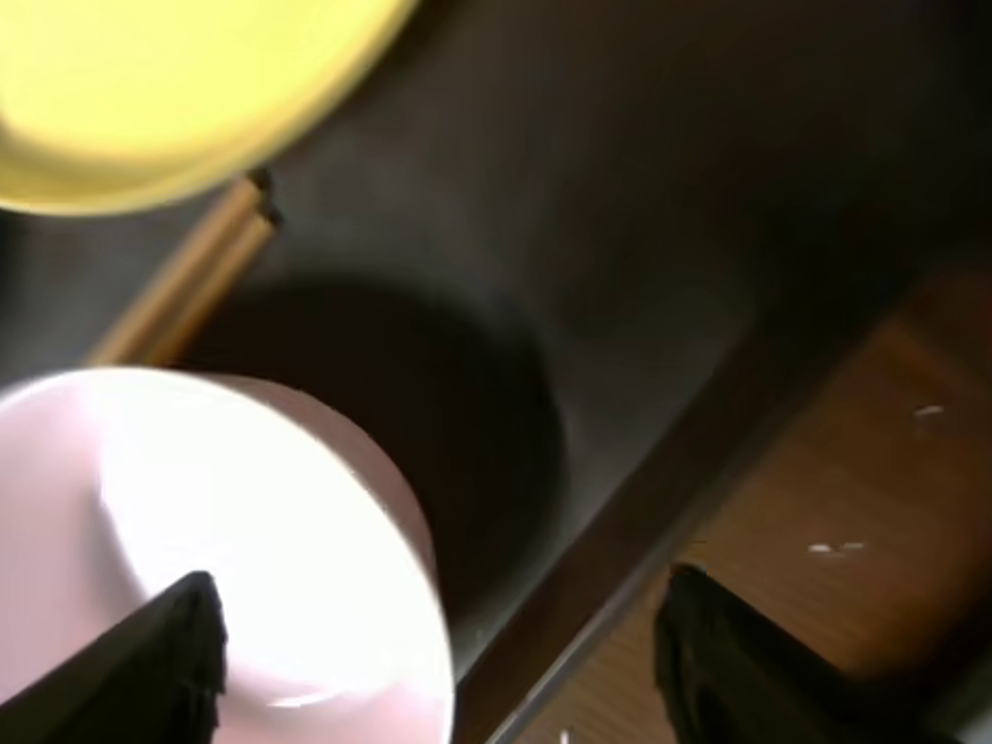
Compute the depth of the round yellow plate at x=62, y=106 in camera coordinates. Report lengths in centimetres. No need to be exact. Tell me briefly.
Roughly 16 cm from the viewpoint.
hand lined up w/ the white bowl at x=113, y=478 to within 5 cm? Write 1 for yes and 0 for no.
0
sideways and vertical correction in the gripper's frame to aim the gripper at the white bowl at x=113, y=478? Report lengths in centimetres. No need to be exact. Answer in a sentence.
The alignment correction needed for the white bowl at x=113, y=478 in the tool frame is 8 cm to the left and 3 cm down.
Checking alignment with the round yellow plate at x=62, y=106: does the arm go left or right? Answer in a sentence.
It's left for the round yellow plate at x=62, y=106.
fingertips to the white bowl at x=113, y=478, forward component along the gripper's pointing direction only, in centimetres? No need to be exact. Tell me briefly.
Something like 8 cm.
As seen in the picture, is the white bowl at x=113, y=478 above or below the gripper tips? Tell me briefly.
In the picture, the white bowl at x=113, y=478 is above the gripper tips.
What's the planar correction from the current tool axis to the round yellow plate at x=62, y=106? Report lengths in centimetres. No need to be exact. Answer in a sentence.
Shift 9 cm to the left and 6 cm up.
